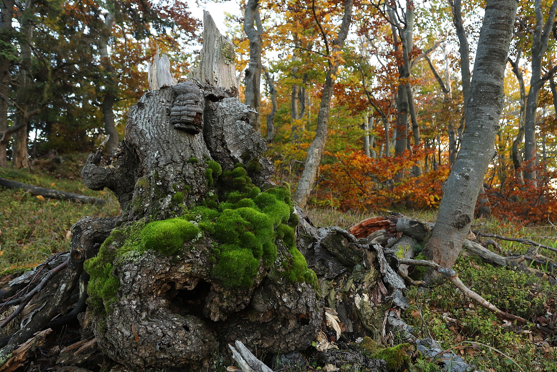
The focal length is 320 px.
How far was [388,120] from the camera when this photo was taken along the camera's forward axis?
52.1ft

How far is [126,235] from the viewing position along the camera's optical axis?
9.11 ft

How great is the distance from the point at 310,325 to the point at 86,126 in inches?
641

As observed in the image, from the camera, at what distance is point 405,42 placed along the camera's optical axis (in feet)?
43.5

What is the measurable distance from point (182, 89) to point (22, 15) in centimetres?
1098

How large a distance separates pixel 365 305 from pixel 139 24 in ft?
42.8

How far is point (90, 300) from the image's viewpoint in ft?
8.76

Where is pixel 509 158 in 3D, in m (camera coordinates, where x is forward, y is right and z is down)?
(21.23, 16.66, -1.99)

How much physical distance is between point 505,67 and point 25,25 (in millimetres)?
14133

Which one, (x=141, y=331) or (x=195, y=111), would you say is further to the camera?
(x=195, y=111)

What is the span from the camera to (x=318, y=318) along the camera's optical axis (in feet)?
8.84

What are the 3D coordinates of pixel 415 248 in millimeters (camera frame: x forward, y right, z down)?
(4665, 2121, 962)

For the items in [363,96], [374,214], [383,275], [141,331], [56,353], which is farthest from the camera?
[363,96]

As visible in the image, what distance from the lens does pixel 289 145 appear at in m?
12.9

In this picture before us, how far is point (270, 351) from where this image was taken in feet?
8.84

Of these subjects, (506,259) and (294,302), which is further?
(506,259)

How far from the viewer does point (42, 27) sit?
12360 millimetres

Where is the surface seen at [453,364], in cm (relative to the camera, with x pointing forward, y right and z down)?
(239, 142, 143)

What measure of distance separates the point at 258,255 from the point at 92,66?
13.6 metres

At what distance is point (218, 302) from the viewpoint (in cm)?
259

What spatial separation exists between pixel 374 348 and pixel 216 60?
4.01 metres

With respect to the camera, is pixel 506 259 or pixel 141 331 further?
pixel 506 259

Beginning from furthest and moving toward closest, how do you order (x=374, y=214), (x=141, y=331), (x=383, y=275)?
(x=374, y=214)
(x=383, y=275)
(x=141, y=331)
